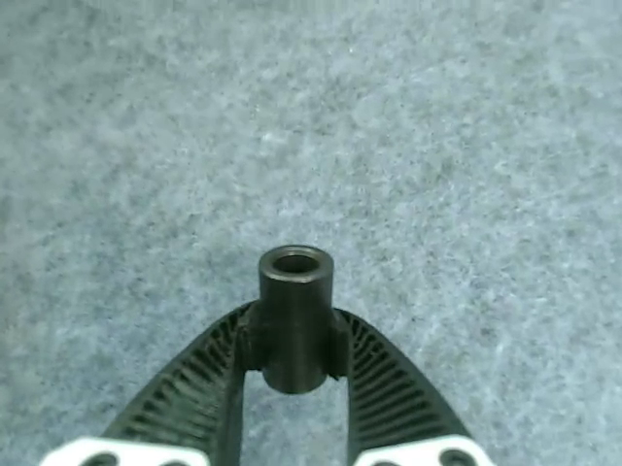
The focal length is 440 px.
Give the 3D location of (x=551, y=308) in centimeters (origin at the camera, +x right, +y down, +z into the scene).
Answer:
(7.2, 2.4, 13.9)

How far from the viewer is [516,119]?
15.3cm

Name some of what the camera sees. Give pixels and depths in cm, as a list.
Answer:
- dark sleeve (294,291): 10.4 cm

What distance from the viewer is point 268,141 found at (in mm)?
167

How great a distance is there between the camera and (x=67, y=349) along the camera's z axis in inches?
6.41

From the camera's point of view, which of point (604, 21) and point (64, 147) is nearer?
point (604, 21)

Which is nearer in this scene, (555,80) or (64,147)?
(555,80)

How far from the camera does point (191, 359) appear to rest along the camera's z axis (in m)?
0.096

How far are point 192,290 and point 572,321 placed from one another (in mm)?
127

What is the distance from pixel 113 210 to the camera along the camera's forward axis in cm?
17.2

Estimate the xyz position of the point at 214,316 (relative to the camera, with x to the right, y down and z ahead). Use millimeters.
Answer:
(-38, 29, 156)

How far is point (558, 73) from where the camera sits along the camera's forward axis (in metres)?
0.155

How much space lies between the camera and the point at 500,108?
15.5cm

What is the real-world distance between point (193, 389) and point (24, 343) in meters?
0.118

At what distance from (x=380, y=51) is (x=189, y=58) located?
78 mm

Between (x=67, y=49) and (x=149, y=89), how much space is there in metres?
0.048

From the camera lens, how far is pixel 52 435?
15.7 centimetres
